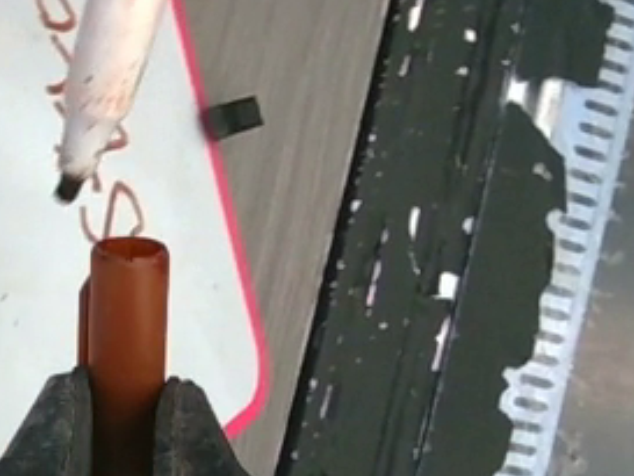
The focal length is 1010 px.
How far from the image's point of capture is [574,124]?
50.3cm

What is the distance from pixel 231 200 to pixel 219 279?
0.038 meters

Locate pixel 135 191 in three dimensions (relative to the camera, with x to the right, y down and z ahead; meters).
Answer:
(-0.064, -0.016, 0.350)

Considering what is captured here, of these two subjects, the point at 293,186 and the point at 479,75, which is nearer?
the point at 293,186

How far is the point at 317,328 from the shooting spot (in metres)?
0.459

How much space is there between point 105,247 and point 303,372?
328 mm

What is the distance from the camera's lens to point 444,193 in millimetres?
479

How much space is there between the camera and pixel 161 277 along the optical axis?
0.136m

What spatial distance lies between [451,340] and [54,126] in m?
0.236

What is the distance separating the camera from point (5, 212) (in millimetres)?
284

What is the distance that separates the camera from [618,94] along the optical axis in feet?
1.679

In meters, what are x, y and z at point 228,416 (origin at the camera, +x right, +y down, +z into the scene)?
(-0.035, 0.069, 0.386)

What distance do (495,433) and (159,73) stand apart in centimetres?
23.6

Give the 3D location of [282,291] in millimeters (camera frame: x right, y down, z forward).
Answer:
(-17, 24, 450)

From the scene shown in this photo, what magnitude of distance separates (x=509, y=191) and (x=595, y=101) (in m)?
0.062

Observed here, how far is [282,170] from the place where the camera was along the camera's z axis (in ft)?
1.470

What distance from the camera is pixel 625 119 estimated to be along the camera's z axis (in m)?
0.514

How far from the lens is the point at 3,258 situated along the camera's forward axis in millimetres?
280

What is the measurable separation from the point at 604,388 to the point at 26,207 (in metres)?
0.322
